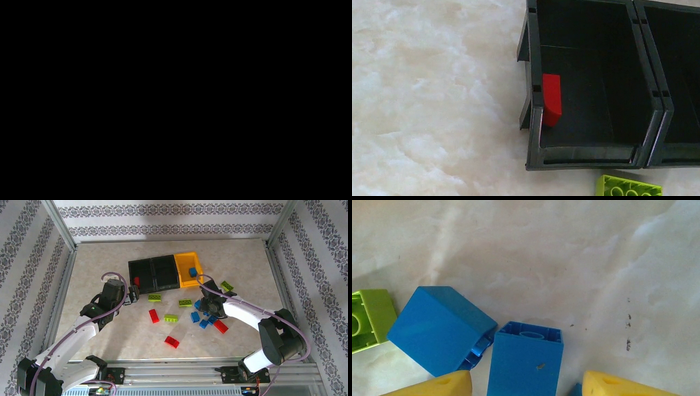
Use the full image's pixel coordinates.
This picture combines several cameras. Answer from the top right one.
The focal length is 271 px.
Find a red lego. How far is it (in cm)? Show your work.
Location: (551, 96)
Opposite edges: (551, 74), (552, 126)
Size in the image = √((552 − 551)² + (126 − 74)²) = 52 px
True size ≈ 5.6 cm
Distance from the camera = focal length × true size / size in the image = 271 × 5.6 / 52 = 29.2 cm
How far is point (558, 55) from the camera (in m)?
0.347
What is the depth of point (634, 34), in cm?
28.0
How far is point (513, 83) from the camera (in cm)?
31.8
